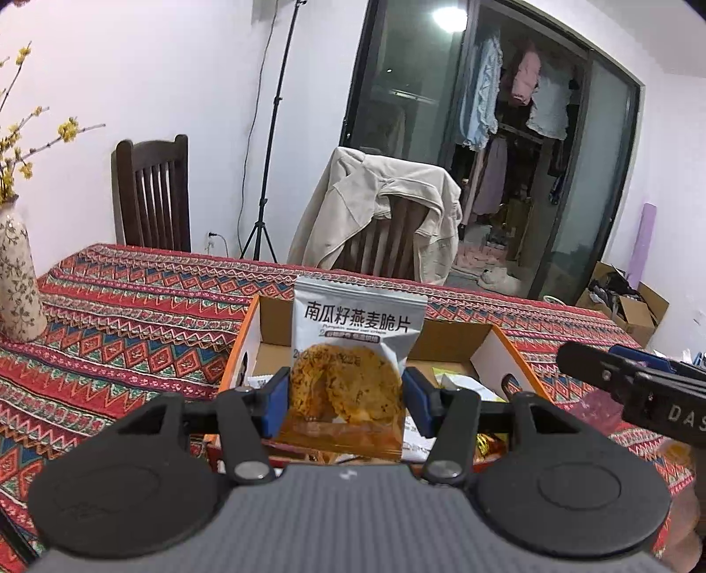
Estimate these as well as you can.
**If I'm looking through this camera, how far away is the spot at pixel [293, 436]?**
About 13 centimetres.

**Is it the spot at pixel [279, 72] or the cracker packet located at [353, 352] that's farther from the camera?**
The spot at pixel [279, 72].

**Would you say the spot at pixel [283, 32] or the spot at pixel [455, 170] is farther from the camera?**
The spot at pixel [455, 170].

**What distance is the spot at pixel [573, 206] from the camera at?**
About 211 centimetres.

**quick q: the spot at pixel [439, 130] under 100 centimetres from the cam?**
No.

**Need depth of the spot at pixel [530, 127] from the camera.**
About 243 centimetres.

